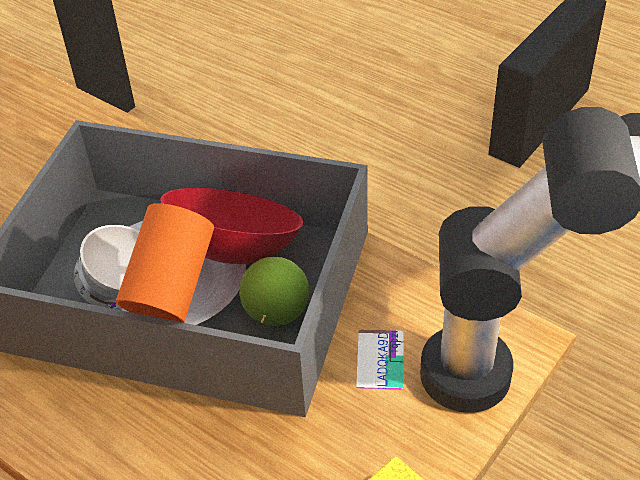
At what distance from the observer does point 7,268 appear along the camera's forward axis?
1.152 metres

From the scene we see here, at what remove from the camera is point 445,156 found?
243.4 centimetres

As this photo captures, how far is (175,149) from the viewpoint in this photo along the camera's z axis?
1249 mm

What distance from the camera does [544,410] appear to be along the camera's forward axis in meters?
1.896

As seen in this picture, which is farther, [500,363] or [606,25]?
[606,25]

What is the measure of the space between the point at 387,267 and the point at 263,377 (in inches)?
10.47

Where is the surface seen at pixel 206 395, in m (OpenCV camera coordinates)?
(-0.131, 0.179, 1.101)

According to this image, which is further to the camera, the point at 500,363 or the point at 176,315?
the point at 500,363

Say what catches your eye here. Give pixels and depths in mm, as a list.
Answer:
- card (380, 359): 1128 mm

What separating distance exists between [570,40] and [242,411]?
5.075 ft

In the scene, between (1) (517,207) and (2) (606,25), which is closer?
(1) (517,207)

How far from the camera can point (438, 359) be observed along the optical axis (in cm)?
108.3

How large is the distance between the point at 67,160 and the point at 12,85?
35.6cm

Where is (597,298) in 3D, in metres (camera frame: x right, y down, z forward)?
(0.608, 0.128, 2.091)

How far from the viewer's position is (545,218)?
87.7cm

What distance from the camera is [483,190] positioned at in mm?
2342

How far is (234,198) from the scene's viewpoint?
1.264 meters

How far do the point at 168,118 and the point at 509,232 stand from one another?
1812 millimetres
